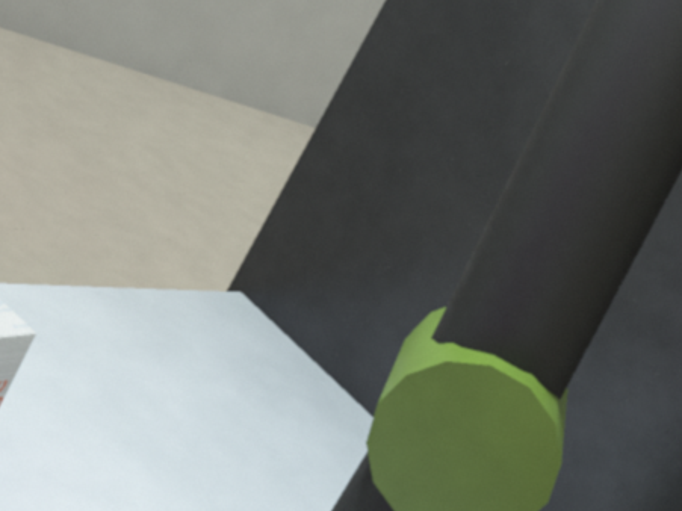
Question: Measure how much further back the point at (434, 73) is relative to the point at (38, 384). Answer in a sentence.
Answer: With the point at (38, 384) set to zero depth, the point at (434, 73) sits at 16.9 cm.

Question: In this picture, how far from the camera is the point at (419, 449)? Answer in a sentence.
Answer: The photo places the point at (419, 449) at a depth of 63.5 cm.

Question: quick check: the point at (350, 115) or the point at (421, 473) closer to cam? Answer in a sentence.
Answer: Of the point at (350, 115) and the point at (421, 473), the one in front from the camera's view is the point at (421, 473).

Question: Quick one: the point at (404, 487) or the point at (142, 421), which is farther out from the camera? Answer in a sentence.
Answer: As for the point at (142, 421) and the point at (404, 487), the farther away is the point at (142, 421).

Question: how far is it the point at (419, 449) to the point at (350, 115)
Answer in a sentence.
Answer: Measured point to point, the point at (419, 449) and the point at (350, 115) are 44.2 cm apart.

